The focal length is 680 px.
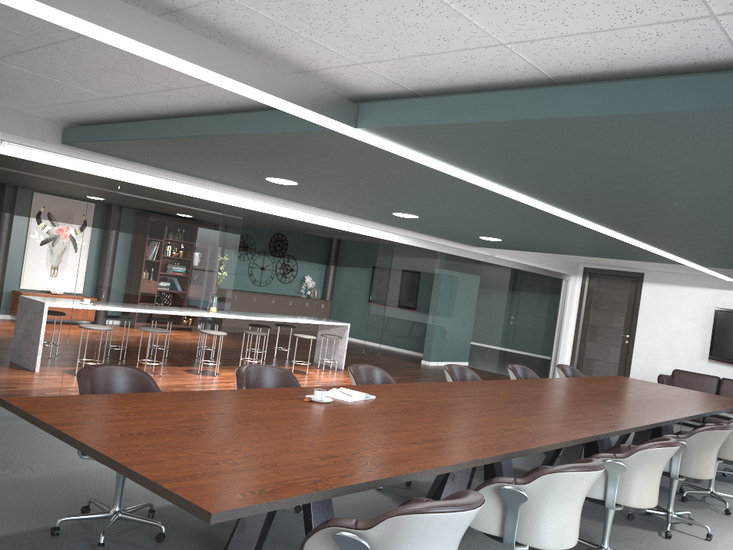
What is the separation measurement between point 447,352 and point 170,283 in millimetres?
4476

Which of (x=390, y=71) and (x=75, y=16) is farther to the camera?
(x=390, y=71)

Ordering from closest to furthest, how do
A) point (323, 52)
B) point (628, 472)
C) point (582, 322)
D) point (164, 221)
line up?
point (323, 52) < point (628, 472) < point (164, 221) < point (582, 322)

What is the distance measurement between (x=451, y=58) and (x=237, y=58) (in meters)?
0.79

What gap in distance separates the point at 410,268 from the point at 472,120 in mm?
5789

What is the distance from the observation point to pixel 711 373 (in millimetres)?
10410

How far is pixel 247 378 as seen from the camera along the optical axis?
403 centimetres

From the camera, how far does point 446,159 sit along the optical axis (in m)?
3.47

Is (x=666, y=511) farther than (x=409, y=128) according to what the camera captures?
Yes

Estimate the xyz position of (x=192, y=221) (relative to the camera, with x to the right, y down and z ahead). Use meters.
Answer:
(-1.53, -0.47, 5.98)

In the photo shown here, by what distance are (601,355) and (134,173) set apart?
343 inches

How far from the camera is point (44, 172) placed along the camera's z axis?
4.98m

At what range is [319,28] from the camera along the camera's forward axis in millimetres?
2329

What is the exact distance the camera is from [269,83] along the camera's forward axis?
8.75 feet

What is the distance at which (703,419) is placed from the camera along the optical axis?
363 inches

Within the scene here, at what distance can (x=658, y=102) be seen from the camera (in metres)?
2.21

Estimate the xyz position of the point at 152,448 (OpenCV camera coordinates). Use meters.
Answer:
(-0.72, 0.58, 2.27)

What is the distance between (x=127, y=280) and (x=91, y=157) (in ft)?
3.40

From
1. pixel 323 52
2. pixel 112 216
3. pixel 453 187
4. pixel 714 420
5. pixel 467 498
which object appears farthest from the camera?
pixel 714 420

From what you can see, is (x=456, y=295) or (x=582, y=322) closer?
(x=456, y=295)

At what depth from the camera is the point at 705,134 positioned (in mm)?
2374

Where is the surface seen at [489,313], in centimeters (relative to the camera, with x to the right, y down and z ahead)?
(181, 57, 998)

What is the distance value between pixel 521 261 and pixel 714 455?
6.08m
